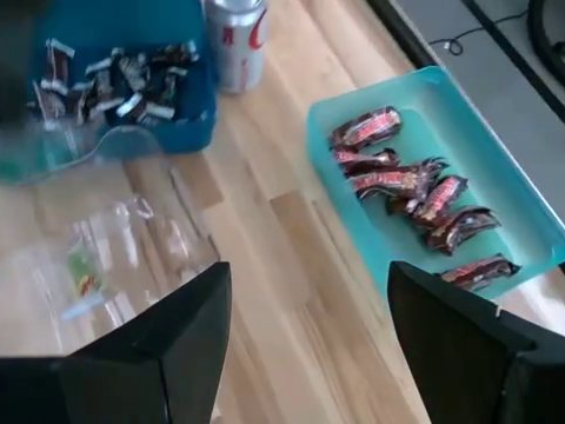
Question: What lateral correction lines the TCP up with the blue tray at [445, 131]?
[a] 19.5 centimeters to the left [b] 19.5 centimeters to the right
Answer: [b] 19.5 centimeters to the right

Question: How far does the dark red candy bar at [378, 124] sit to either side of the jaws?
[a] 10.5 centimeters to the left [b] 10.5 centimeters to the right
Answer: [b] 10.5 centimeters to the right

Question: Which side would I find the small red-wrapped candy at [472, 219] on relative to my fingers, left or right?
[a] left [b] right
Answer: [b] right

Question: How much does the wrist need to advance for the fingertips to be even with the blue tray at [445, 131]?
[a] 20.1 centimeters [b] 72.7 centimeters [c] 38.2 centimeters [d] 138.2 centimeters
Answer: [c] 38.2 centimeters

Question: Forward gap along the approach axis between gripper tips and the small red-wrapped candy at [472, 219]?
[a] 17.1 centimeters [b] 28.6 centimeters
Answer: [b] 28.6 centimeters

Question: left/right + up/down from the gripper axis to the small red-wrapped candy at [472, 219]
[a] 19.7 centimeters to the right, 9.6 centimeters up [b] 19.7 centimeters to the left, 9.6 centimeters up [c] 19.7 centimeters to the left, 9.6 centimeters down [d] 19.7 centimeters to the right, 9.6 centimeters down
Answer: [d] 19.7 centimeters to the right, 9.6 centimeters down

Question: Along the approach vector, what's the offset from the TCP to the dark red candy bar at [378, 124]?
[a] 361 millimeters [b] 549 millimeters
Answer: [a] 361 millimeters

